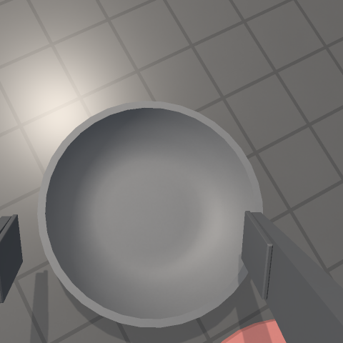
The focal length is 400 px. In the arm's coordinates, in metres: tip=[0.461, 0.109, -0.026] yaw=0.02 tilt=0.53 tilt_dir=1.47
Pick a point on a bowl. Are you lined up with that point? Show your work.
Bowl: pixel (148, 214)
Spot straight below the gripper: (126, 240)
Error right in the picture ≈ 0.010 m
Error up in the picture ≈ 0.011 m
Picture right, in the arm's axes = (cos(yaw), sin(yaw)) = (cos(0.02), sin(0.02)) = (1.000, 0.020)
Picture up, in the arm's axes = (-sin(yaw), cos(yaw)) = (-0.020, 1.000)
Move = error right · picture right + error up · picture up = 0.010 · (1.000, 0.020) + 0.011 · (-0.020, 1.000) = (0.010, 0.011) m
Goal = tip + move = (0.461, 0.109) + (0.010, 0.011) = (0.471, 0.120) m
Distance to move = √(0.010² + 0.011²) = 0.015 m
Lined up (within 0.02 m)? 0.015 < 0.02, so yes
